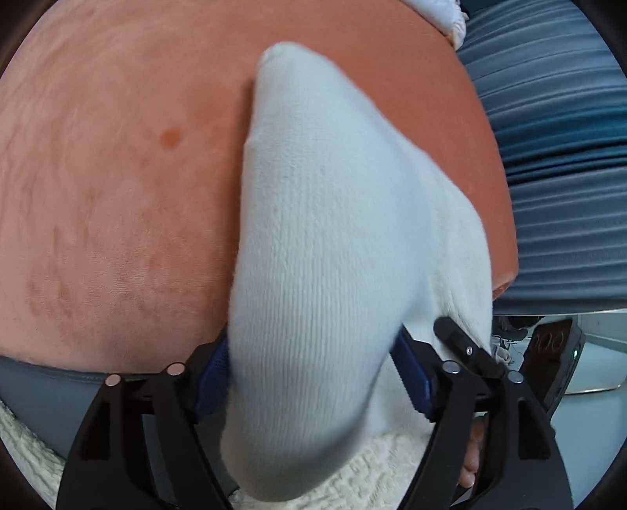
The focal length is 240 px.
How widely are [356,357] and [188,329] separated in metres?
0.100

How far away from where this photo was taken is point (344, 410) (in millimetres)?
97

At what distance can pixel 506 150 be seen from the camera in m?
1.031

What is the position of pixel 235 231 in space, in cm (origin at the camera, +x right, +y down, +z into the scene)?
(-5.0, -1.5, 14.8)

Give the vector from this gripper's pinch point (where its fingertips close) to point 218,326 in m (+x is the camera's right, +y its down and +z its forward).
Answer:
(-0.060, 0.010, 0.009)

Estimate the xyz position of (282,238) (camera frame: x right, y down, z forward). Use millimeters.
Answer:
(-13, -7, 101)

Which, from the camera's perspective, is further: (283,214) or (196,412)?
(283,214)

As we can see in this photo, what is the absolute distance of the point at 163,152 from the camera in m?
0.121

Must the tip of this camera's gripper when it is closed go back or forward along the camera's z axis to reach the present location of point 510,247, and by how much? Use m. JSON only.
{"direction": "forward", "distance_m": 0.512}

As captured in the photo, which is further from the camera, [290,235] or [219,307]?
[219,307]

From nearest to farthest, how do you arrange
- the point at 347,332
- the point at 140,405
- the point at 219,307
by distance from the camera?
the point at 140,405
the point at 347,332
the point at 219,307

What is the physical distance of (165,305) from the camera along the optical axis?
122 millimetres

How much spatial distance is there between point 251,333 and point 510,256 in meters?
0.886

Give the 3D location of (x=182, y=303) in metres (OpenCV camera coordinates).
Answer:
(-0.079, 0.028, 0.128)

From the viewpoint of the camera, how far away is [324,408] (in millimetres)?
94

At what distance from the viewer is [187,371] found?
0.249 ft

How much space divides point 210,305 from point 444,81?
81.7cm

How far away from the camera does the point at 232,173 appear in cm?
14.7

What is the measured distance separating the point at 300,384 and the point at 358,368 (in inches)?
1.07

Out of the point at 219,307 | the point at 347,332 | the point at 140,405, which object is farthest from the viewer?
the point at 219,307

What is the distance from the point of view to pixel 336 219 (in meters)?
0.103

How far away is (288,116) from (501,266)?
70.9 centimetres

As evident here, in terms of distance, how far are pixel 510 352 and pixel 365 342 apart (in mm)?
1822

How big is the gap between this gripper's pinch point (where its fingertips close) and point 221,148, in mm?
125

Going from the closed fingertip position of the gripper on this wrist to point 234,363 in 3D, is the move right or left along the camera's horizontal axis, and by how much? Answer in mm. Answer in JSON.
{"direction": "left", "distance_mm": 37}

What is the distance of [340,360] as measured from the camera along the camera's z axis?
0.096 metres

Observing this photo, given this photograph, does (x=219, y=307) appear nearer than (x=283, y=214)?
No
